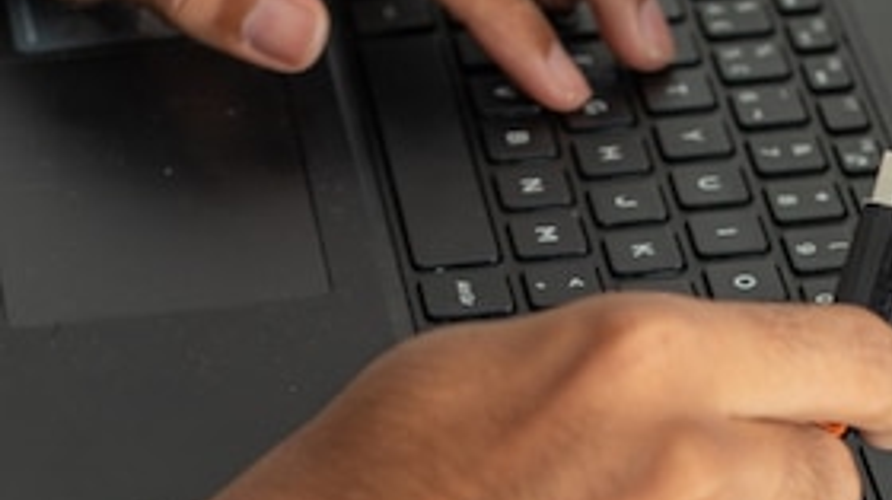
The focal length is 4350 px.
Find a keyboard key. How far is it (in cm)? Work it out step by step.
Pixel: (428, 151)
Edges: (393, 36), (460, 265)
Span in pixels = √((460 − 393)² + (265 − 36)²) = 239 px
Physical span ≈ 7.1 cm
Depth = focal length × physical span / span in pixels = 4350 × 7.1 / 239 = 129.2 cm
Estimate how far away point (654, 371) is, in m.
1.06
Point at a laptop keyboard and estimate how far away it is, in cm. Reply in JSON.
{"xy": [747, 234], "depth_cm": 127.4}
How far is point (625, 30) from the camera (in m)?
1.32
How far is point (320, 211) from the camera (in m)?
1.27
